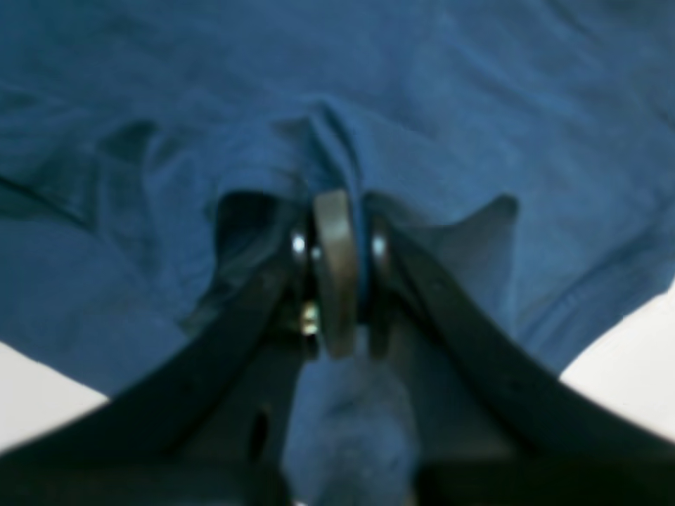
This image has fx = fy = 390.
Prompt: Give the depth of the surface at 100,360 relative to the camera. Roughly is fine. Tell me briefly.
Response: It's roughly 14 centimeters from the lens.

Prompt: What distance separates the surface at 249,331 from the camera? Roughly is fine. Tell me briefly.
Response: I'd say 7 centimeters.

Prompt: Say the depth of the surface at 87,293. Roughly is fine. Tell me briefly.
Response: About 14 centimeters from the camera.

Prompt: Find the depth of the surface at 673,424. Roughly is fine. Tell me briefly.
Response: 21 centimeters.

Prompt: Estimate the true distance between the surface at 100,360 and the surface at 240,334. Roughly is fine. Tell me briefly.
Response: They're about 10 centimeters apart.

Prompt: Report the depth value at the surface at 184,378. Roughly is fine. Tell me briefly.
Response: The depth is 6 centimeters.

